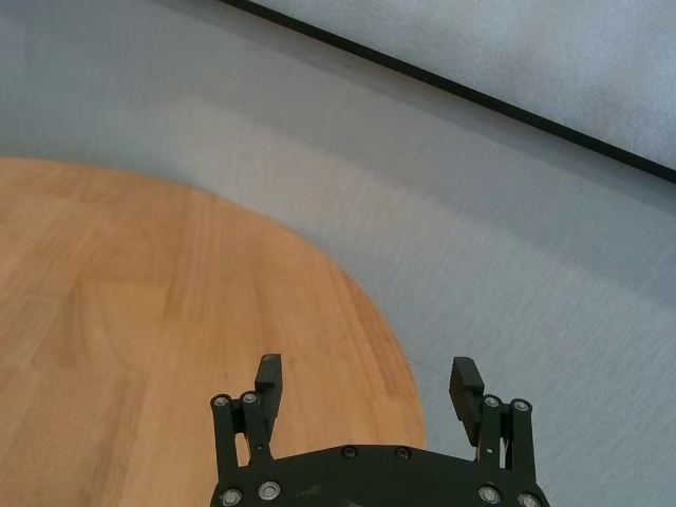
Give me the depth of the spot at x=265, y=203. Measure in inches. Tell me briefly. Depth: 22.9 inches.
Give me the depth of the spot at x=60, y=56. Measure in inches. Tell me briefly. Depth: 22.9 inches.
Give me the depth of the spot at x=392, y=223. Measure in inches. Tell me briefly. Depth: 21.4 inches.
Give me the depth of the spot at x=396, y=402. Measure in inches. Tell me briefly. Depth: 14.2 inches.
